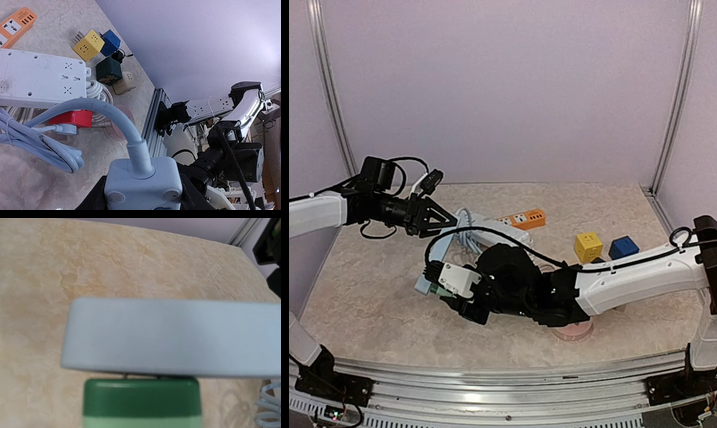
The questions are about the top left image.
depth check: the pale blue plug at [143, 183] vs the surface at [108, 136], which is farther surface at [108, 136]
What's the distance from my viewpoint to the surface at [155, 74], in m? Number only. 0.804
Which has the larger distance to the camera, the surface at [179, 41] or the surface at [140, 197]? surface at [179, 41]
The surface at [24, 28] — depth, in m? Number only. 0.234
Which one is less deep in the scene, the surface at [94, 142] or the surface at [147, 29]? surface at [94, 142]
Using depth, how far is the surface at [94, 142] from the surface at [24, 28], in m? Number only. 0.307
